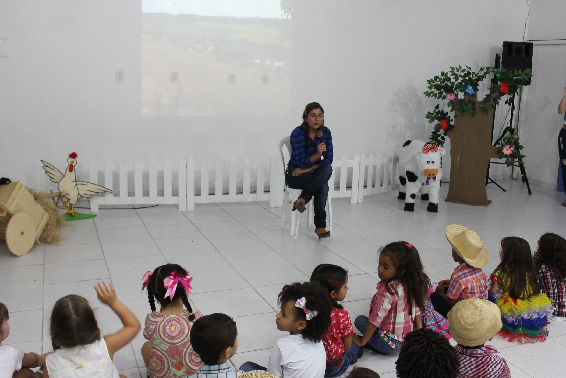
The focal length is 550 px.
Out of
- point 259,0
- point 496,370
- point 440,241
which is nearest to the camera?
point 496,370

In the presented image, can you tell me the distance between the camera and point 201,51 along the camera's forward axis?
5.76 meters

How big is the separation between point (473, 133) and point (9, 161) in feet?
15.6

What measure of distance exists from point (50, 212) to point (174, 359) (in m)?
2.74

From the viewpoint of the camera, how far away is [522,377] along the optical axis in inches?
101

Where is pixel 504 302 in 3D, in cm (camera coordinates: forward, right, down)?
(295, 121, 62)

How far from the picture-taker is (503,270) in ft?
9.47

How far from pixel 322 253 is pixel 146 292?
4.77ft

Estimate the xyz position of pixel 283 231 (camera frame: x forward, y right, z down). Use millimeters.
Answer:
(4913, 5, 378)

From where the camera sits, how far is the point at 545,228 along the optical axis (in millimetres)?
5120

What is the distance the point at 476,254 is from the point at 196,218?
3.06 meters

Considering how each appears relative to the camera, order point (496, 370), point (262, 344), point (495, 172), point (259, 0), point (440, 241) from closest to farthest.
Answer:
point (496, 370) → point (262, 344) → point (440, 241) → point (259, 0) → point (495, 172)

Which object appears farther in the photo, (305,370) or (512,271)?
(512,271)

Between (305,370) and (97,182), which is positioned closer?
(305,370)

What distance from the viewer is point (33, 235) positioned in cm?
416

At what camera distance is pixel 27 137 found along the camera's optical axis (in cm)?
531

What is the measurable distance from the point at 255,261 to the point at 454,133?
3.12 m

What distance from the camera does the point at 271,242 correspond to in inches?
179

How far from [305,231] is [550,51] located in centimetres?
446

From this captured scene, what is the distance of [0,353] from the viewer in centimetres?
197

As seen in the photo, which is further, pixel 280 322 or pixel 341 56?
pixel 341 56

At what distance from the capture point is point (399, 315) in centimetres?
259

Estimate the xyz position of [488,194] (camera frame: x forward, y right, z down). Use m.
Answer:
(6.67, 2.54, 0.07)
